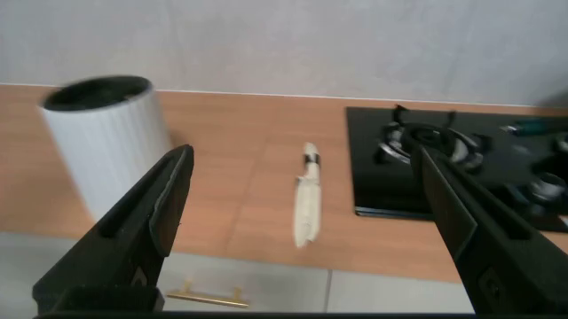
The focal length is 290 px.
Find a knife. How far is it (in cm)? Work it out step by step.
Position in the image: (308, 205)
Edge pixels: (294, 194), (320, 196)
Apparent size = √((320 − 294)² + (196 − 194)²) = 26 px
Physical size ≈ 4.3 cm
Depth = focal length × physical size ÷ apparent size = 290 × 4.3 ÷ 26 = 48.0 cm
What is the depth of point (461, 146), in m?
0.58
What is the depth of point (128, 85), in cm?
45.0
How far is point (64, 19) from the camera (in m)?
0.86
